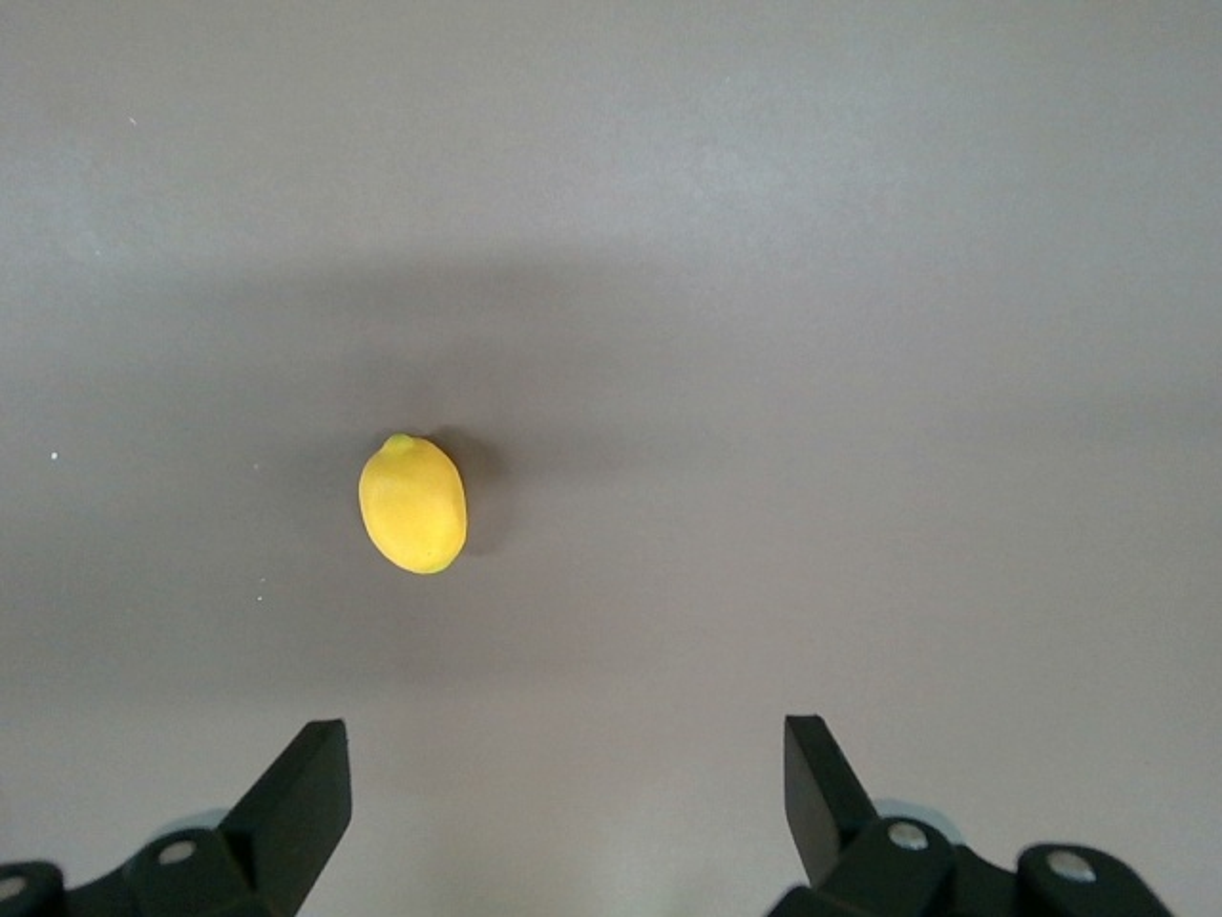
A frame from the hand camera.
How much is the width of the lemon at <413, 505> (m)?
0.063 m

So how far away from us is the lemon at <413, 505> in this picture (m)?
0.445 m

